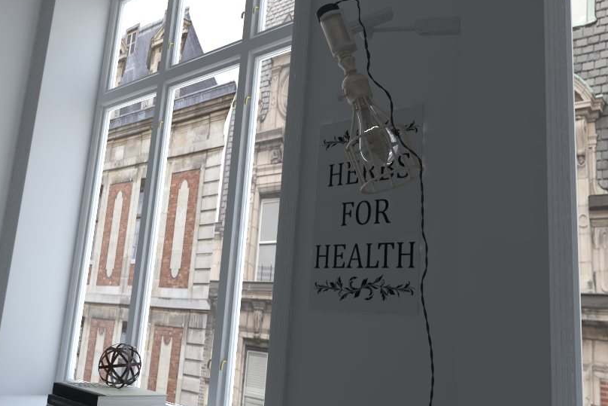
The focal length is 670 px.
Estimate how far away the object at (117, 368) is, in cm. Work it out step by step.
Endpoints: (119, 343), (119, 388)
Actual span ≈ 15.5 cm
Apparent span = 388 - 343 = 45 px
Depth = focal length × actual span / apparent span = 670 × 15.5 / 45 = 230.8 cm
